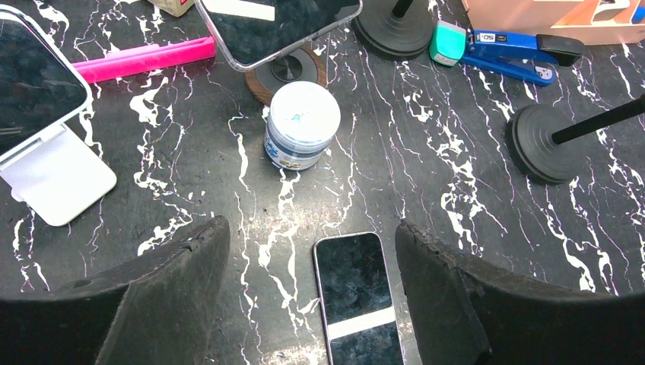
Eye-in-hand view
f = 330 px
Which one's nearer to the gripper jaws — the gripped phone near (46,95) or the small jar?
=> small jar
Left or right of the gripper: the stand near (392,24)?
=> right
how far in front of the tool tip is the stand near (392,24), along the approach
(Unit: cm) No need to be exact. Leave out the unit.
=> 34
